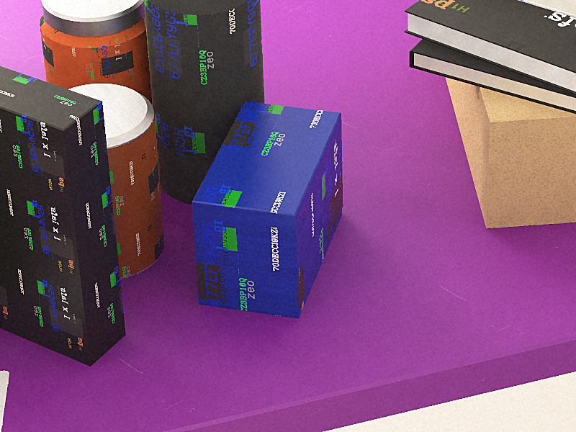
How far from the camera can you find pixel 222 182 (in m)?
1.235

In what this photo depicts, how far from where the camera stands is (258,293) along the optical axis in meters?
1.249

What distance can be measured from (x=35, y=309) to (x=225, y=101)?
7.69 inches

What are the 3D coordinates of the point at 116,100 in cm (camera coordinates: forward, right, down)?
(126.3, -10.9, -7.3)

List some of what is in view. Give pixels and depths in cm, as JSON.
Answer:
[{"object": "box", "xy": [268, 209], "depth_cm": 121.1}]

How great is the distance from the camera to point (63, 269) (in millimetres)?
1185

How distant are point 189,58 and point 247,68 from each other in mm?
42

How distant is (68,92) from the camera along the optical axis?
1.151 m

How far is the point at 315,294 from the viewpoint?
50.14 inches

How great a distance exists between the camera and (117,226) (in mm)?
1262

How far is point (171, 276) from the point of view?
1293 mm

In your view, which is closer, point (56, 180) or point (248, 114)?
point (56, 180)

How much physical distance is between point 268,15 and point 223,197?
37.1 cm

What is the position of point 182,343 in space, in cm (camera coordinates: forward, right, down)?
(123.7, -6.6, 7.9)

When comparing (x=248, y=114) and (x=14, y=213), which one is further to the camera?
(x=248, y=114)

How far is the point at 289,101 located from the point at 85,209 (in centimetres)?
33.0

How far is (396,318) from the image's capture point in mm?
1251
